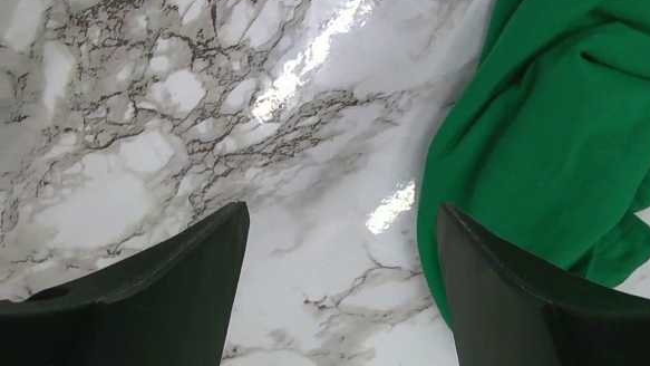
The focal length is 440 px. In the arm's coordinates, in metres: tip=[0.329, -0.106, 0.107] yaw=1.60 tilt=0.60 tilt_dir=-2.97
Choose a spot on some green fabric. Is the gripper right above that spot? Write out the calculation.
Green fabric: at (581, 122)
Where the gripper would land: (364, 146)
Error right in the picture ~ 0.092 m
Error up in the picture ~ 0.024 m
Picture right, in the arm's axes = (cos(yaw), sin(yaw)) = (cos(1.60), sin(1.60)) = (-0.029, 1.000)
Picture up, in the arm's axes = (-sin(yaw), cos(yaw)) = (-1.000, -0.029)
Move = error right * picture right + error up * picture up = 0.092 * (-0.029, 1.000) + 0.024 * (-1.000, -0.029) = (-0.027, 0.091) m
Goal = tip + move = (0.329, -0.106) + (-0.027, 0.091) = (0.302, -0.015) m
Distance to move = sqrt((-0.027)**2 + 0.091**2) = 0.095 m
Lined up (within 0.02 m)? 0.095 >= 0.02, so no
